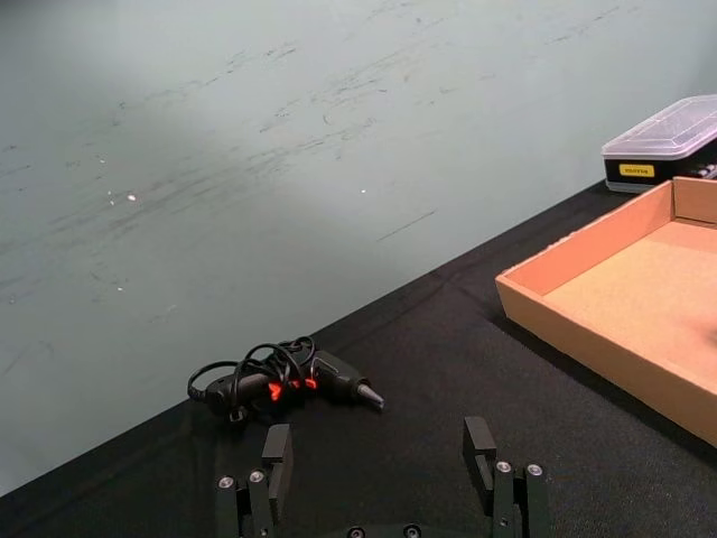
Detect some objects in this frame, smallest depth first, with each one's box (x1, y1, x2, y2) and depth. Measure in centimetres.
- brown cardboard box: [496, 178, 717, 446]; 33.7 cm
- black plastic storage box: [602, 95, 717, 193]; 43.5 cm

